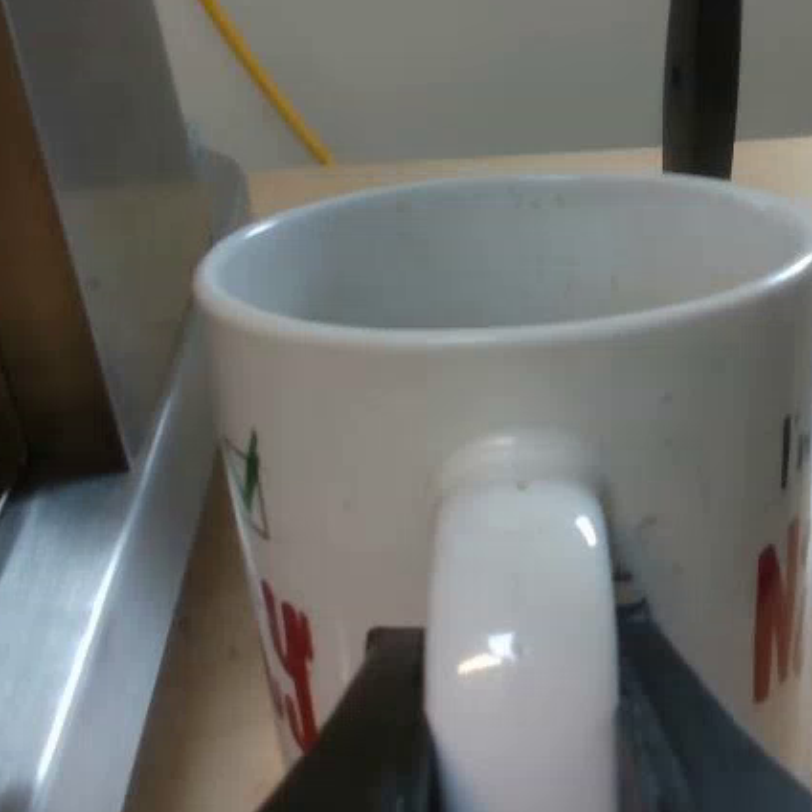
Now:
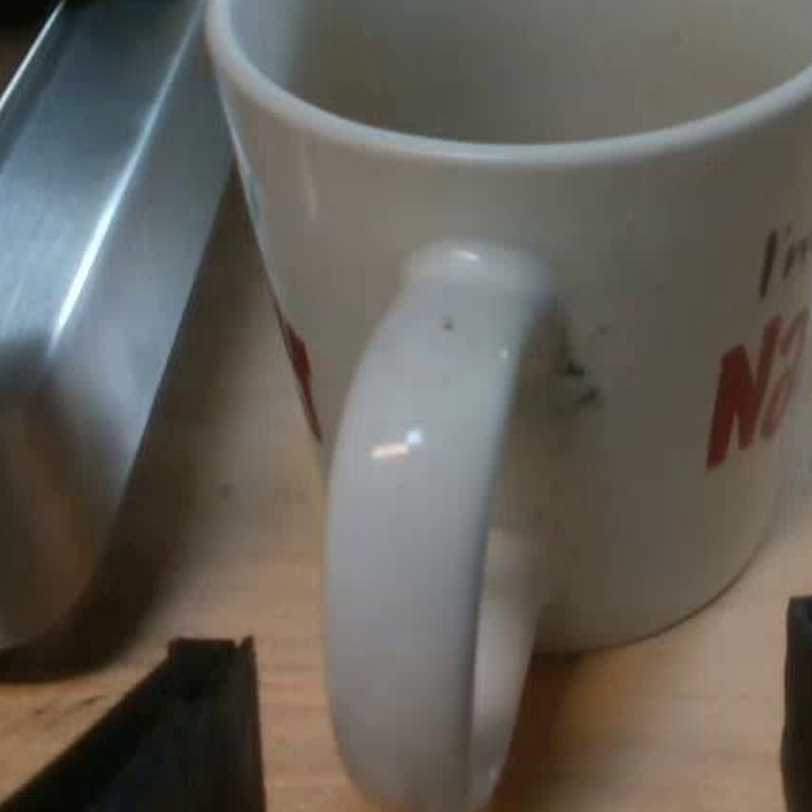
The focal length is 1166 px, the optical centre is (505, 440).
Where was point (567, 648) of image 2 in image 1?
out of view
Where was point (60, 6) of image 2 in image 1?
[4, 497]
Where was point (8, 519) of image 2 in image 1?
out of view
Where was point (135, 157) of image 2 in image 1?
[77, 671]
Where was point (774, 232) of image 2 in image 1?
moved
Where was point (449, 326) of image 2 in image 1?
moved
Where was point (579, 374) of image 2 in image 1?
moved
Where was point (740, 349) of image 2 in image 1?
moved
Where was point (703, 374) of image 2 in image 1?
moved
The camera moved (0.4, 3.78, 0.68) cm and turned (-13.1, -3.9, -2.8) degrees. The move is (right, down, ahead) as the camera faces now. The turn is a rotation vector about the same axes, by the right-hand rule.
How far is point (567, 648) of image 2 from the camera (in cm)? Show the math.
Match in image 1: out of view, so can't triangulate
Estimated depth ≈ 18.7 cm
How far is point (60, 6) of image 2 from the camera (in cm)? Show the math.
Match in image 1: (4, 497)
Lens distortion: small
Corrected for the turn = (4, 497) rotated by (13.1, 3.9, 2.8) degrees = (92, 207)
Shift in y = 207 - 6 = 201 px
Pixels from centre = 207 - 440 = -233 px
Depth = (focal length * move down - pixels from centre * move ahead) / shift = (1166 * 3.78 - (-233) * 0.68) / 201 = (4407.48 - (-158.44)) / 201 = 4565.92 / 201 = 22.7 cm
